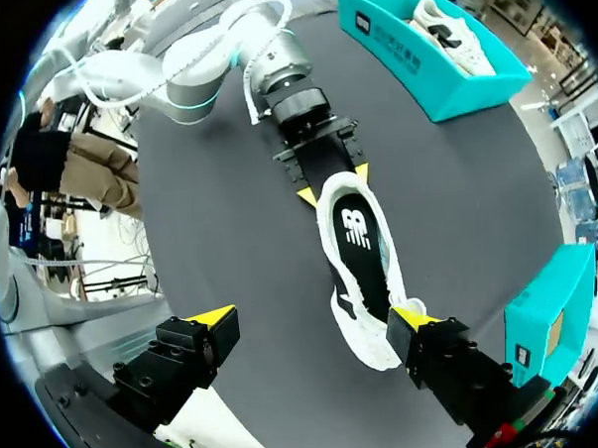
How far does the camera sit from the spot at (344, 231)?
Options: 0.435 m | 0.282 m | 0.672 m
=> 0.282 m
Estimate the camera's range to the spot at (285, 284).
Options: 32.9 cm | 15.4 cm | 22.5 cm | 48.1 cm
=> 32.9 cm
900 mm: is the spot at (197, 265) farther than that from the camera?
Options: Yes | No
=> No
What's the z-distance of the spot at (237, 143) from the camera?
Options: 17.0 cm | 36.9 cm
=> 36.9 cm
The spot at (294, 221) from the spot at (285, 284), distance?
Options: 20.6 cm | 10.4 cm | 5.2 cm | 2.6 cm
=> 10.4 cm
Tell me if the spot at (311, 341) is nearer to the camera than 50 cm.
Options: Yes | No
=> Yes
